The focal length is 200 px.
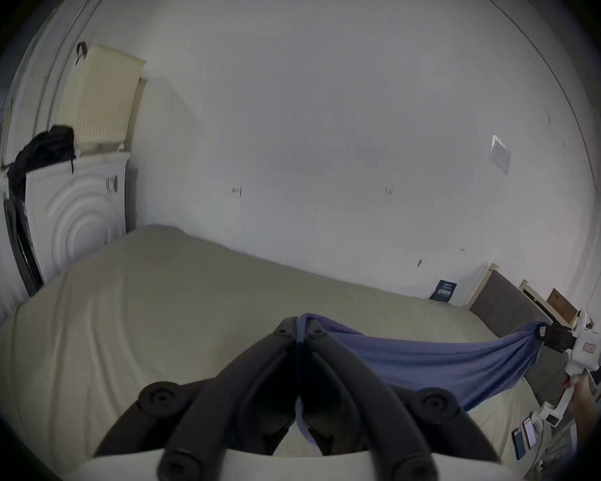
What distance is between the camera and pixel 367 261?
0.919 metres

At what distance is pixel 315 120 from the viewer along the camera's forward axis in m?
0.694

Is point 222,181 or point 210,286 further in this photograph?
point 222,181

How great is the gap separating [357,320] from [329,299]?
13.8 cm

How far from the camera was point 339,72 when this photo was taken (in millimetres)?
605

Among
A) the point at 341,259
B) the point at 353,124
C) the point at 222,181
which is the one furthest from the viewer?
the point at 341,259

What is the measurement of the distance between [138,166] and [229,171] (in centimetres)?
56.2

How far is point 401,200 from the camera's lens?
0.804 metres

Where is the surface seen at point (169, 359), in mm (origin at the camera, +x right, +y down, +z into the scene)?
(-288, 263, 317)

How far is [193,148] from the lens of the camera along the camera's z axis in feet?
2.434

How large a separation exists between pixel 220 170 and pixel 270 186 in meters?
0.240

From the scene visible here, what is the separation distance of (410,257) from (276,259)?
0.679 meters

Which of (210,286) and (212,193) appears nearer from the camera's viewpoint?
(210,286)

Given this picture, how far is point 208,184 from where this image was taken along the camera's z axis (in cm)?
80.3

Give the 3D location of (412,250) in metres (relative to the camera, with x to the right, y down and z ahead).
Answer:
(0.572, 0.054, 0.895)

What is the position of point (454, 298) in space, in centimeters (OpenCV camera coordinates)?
(103.1, 39.3, 101.3)

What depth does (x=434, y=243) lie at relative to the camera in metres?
0.876

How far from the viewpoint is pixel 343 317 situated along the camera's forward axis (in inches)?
25.91

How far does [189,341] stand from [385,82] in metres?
1.137

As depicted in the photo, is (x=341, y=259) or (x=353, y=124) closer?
(x=353, y=124)

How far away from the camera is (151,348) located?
0.316 metres

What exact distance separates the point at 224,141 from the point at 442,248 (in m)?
1.195

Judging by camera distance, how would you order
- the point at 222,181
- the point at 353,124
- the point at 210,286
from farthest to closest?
1. the point at 222,181
2. the point at 353,124
3. the point at 210,286
